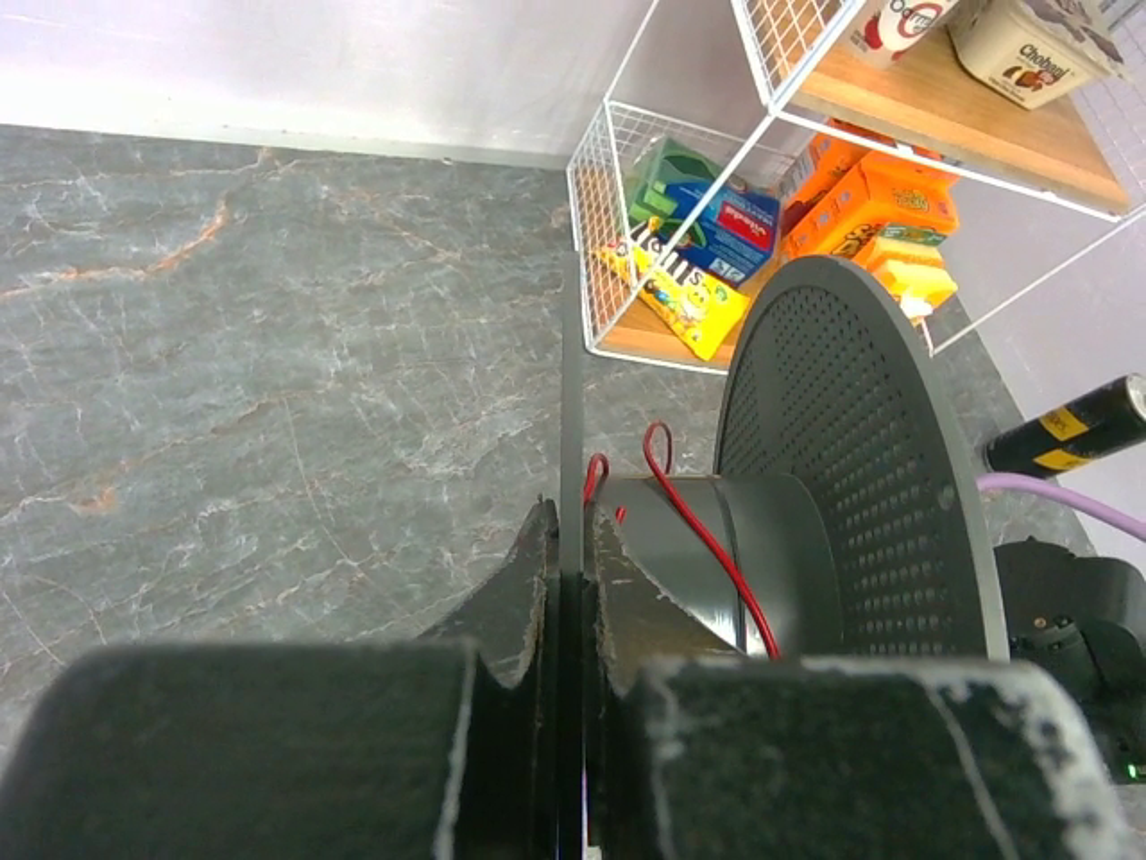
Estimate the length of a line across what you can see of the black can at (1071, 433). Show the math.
True size ≈ 5.5 cm
Edges: (1060, 407), (1084, 463)
Apparent size = sqrt((1084 - 1060)^2 + (463 - 407)^2) = 61 px
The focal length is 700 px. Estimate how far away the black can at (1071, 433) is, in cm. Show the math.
Distance = focal length * true size / apparent size = 700 * 5.5 / 61 = 63.1 cm
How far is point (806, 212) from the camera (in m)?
0.617
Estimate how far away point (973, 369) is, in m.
0.764
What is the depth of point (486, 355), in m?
0.518
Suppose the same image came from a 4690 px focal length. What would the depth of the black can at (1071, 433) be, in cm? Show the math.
Distance = focal length * true size / apparent size = 4690 * 5.5 / 61 = 422.9 cm
